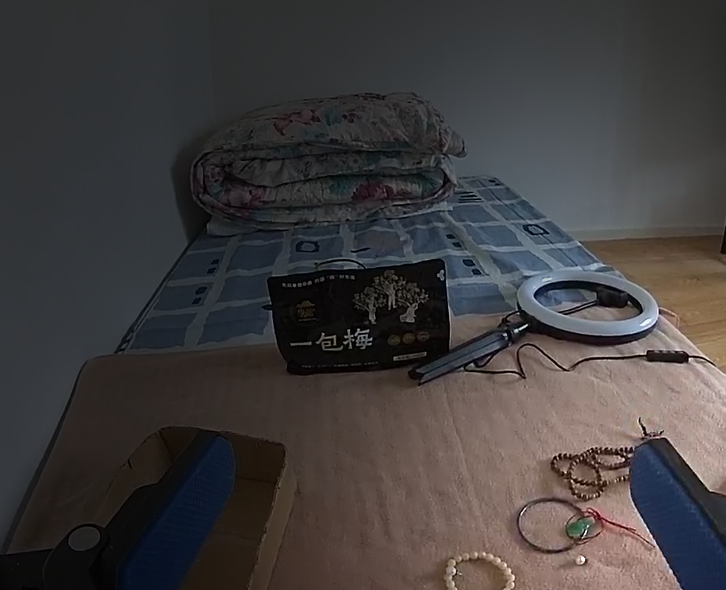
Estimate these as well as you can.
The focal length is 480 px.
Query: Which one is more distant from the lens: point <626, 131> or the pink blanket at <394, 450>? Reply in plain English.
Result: Of point <626, 131> and the pink blanket at <394, 450>, the one sitting further away is point <626, 131>.
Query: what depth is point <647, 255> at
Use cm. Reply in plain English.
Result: In camera coordinates, point <647, 255> has a depth of 176.1 centimetres.
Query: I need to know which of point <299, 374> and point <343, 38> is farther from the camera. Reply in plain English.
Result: Of point <299, 374> and point <343, 38>, the one with the larger depth is point <343, 38>.
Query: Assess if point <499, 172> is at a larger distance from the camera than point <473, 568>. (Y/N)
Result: Y
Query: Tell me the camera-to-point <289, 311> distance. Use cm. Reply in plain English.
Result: Point <289, 311> sits 64.5 centimetres from the camera.
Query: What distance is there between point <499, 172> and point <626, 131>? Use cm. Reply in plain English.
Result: distance from point <499, 172> to point <626, 131> is roughly 60.4 centimetres
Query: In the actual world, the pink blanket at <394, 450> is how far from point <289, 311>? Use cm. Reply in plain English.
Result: The straight-line distance between the pink blanket at <394, 450> and point <289, 311> is 23.4 centimetres.
